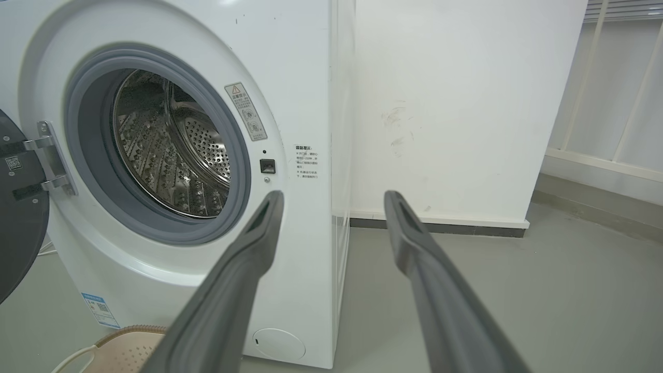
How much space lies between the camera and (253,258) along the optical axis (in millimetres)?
81

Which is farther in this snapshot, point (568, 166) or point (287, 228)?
point (568, 166)

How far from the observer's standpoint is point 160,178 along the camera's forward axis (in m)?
0.71

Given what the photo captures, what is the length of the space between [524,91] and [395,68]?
0.42m

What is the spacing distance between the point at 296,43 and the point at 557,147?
5.024 ft

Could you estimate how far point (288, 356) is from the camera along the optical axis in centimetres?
55.4

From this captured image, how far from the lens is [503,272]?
83.9cm

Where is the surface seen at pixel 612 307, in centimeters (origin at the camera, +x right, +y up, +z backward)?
(81.3, -35.8, -68.3)

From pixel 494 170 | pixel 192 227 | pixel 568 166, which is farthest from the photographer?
pixel 568 166

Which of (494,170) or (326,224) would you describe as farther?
(494,170)

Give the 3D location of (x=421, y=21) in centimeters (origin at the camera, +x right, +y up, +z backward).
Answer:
(28.3, 50.3, -78.2)

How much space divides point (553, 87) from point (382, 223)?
742 millimetres

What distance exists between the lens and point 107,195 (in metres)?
0.47

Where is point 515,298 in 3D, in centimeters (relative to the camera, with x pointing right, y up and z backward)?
(54.9, -34.3, -74.0)

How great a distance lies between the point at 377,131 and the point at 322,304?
656 mm

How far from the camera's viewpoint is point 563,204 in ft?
3.82

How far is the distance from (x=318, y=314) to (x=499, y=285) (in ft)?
2.09

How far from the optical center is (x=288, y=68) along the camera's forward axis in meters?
0.31

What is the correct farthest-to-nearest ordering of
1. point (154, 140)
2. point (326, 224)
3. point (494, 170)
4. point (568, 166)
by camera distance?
point (568, 166)
point (494, 170)
point (154, 140)
point (326, 224)

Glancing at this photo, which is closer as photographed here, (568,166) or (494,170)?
(494,170)

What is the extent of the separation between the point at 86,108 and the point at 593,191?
1.90m

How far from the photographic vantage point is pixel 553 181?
1.32 m

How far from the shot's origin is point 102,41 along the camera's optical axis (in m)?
0.35
